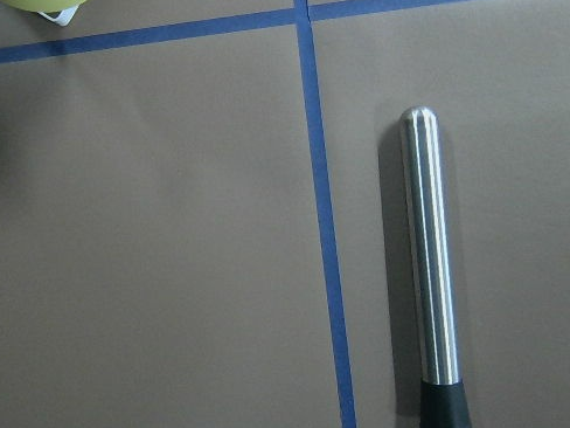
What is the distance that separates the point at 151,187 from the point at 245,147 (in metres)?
0.068

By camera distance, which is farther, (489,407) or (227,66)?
(489,407)

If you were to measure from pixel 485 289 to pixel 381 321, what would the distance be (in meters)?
0.071

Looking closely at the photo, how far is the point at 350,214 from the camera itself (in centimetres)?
35.8

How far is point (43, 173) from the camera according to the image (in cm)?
35.0

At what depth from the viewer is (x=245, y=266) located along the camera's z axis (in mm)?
359

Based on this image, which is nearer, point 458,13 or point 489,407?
point 458,13

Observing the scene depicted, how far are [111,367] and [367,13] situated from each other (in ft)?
0.941

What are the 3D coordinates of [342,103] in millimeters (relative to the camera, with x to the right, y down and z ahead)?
(37, -71, 352)

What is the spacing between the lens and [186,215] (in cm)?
35.5

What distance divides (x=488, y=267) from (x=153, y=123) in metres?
0.238

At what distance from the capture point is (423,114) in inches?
13.27

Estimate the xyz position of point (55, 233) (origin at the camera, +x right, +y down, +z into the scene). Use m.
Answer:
(-0.153, 0.013, 0.353)

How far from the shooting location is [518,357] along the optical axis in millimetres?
369

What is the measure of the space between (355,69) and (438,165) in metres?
0.080

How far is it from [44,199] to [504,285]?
1.008ft

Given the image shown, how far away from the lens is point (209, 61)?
34.7 cm

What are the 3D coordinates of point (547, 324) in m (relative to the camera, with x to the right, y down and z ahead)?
(0.172, 0.072, 0.367)

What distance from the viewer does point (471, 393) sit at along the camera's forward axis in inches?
14.58

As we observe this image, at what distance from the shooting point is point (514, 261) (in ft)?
1.192
